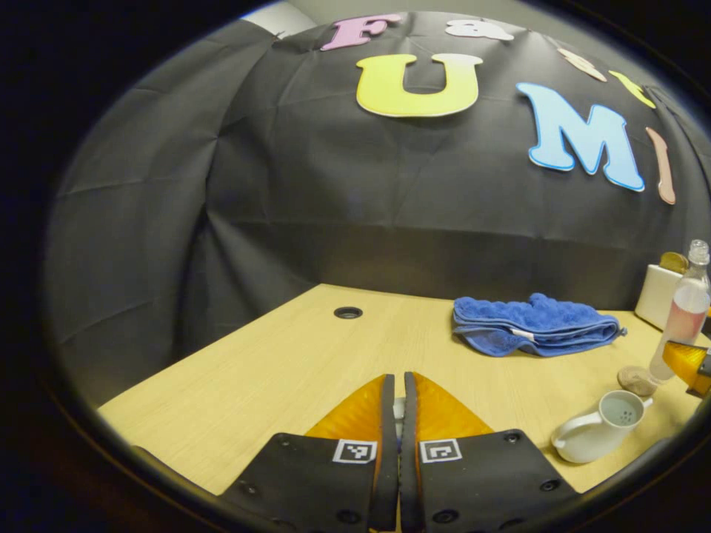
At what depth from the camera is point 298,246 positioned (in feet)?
2.068

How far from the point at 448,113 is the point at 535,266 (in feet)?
1.502

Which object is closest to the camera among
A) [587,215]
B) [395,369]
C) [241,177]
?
[395,369]

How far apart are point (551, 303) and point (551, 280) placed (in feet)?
0.264

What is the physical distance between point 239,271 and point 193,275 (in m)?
0.155

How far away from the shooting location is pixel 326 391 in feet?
0.855

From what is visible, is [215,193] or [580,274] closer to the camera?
[580,274]

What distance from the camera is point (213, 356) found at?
1.061 feet

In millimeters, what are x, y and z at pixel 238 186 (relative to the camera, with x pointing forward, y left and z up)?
(609, 359, 267)

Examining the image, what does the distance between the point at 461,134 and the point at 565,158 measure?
269 millimetres

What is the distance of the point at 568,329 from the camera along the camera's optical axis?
0.885 ft

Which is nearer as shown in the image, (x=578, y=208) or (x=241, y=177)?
(x=578, y=208)

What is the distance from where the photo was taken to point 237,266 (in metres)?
0.648

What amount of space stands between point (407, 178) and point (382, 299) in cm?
33.6

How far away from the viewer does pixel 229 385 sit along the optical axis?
258 mm

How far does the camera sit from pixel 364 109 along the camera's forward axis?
48.2 cm

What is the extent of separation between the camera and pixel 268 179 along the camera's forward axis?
1.965ft

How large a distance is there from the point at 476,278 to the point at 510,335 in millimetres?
207

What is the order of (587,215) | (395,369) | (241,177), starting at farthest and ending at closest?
1. (241,177)
2. (587,215)
3. (395,369)

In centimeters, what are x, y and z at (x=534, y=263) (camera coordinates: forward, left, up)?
(42.3, -39.9, 0.9)

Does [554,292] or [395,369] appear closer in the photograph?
[395,369]

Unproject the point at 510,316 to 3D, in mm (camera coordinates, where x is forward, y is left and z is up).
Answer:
(354, -278, -104)

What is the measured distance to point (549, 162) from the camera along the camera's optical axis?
35.5 cm
